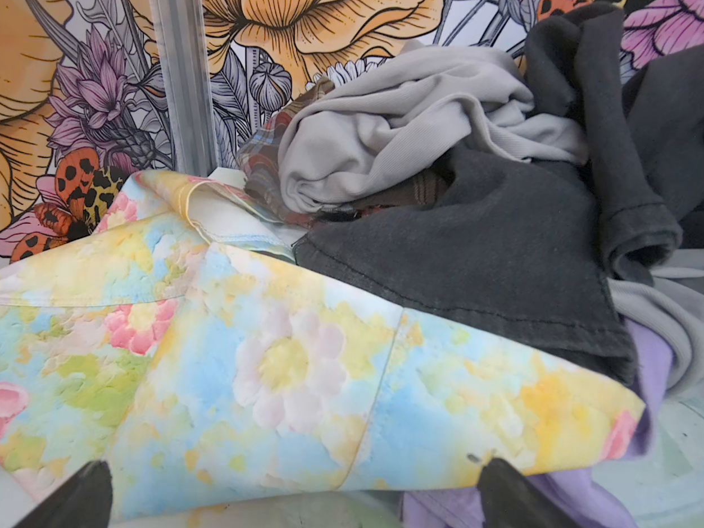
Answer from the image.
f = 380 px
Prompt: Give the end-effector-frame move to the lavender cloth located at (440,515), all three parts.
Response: right by 6.1 cm, down by 6.9 cm, forward by 3.6 cm

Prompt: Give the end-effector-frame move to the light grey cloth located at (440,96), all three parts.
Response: right by 8.4 cm, up by 7.4 cm, forward by 17.1 cm

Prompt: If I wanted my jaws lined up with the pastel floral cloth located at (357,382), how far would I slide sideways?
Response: right by 2.5 cm

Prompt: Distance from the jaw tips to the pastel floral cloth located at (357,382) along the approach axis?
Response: 5.2 cm

